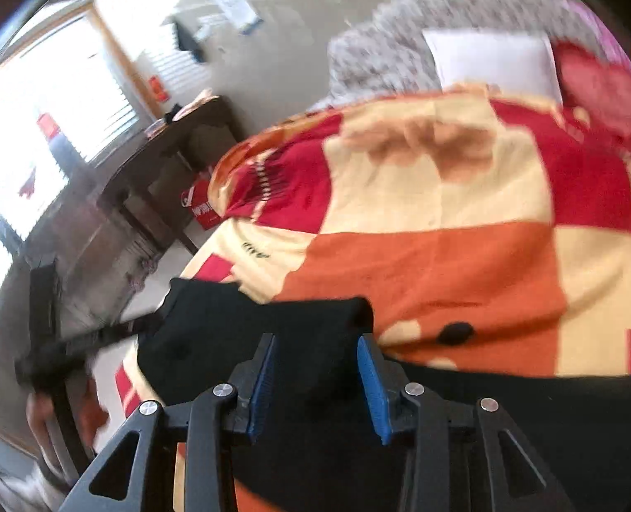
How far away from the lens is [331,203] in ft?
1.03

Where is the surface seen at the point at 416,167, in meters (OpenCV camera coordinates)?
(0.106, -0.096, 0.245)

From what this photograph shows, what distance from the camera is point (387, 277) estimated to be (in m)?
0.21

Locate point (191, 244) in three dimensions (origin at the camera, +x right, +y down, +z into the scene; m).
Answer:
(-0.775, -0.081, 1.477)

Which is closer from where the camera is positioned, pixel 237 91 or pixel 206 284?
pixel 206 284

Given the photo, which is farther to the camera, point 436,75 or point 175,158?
point 175,158

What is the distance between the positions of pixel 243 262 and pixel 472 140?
29.8 centimetres

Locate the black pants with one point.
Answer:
(269,326)

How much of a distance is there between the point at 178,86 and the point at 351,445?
2261 millimetres

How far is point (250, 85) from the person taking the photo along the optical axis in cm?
128.9

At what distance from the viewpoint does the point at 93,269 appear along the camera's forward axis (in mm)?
1540

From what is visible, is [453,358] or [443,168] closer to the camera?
[453,358]

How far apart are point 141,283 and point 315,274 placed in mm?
2073

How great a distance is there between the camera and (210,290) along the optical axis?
256 mm

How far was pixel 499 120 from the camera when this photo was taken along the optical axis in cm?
25.7

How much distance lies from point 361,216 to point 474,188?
0.414 feet

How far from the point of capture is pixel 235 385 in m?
0.08

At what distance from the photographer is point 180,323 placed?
0.803 ft
